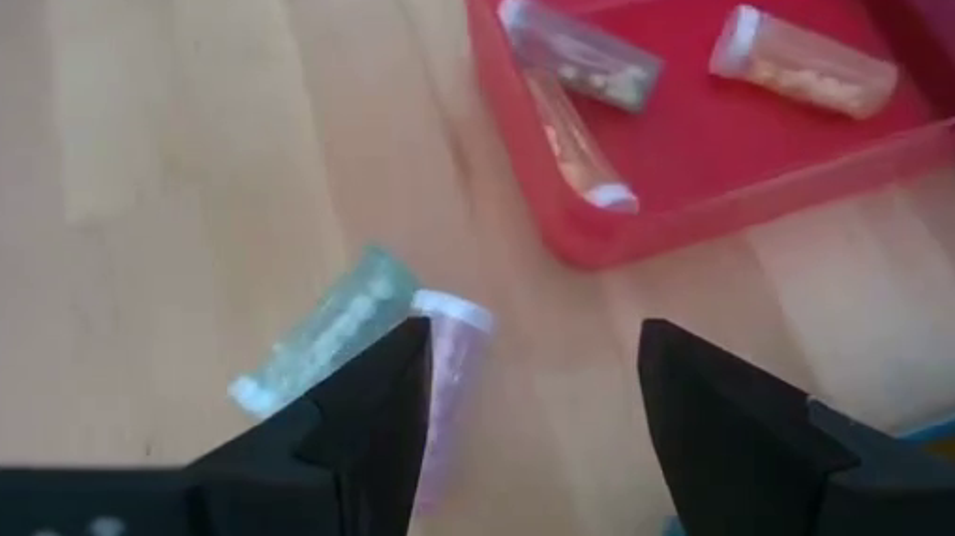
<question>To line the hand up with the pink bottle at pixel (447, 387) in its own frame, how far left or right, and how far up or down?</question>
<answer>left by 2.1 centimetres / down by 4.6 centimetres</answer>
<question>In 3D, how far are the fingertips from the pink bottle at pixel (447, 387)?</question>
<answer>8.0 centimetres</answer>
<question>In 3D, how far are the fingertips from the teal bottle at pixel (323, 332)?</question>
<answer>9.8 centimetres</answer>
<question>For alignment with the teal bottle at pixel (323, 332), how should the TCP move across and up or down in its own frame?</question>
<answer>left by 5.9 centimetres / down by 3.3 centimetres</answer>
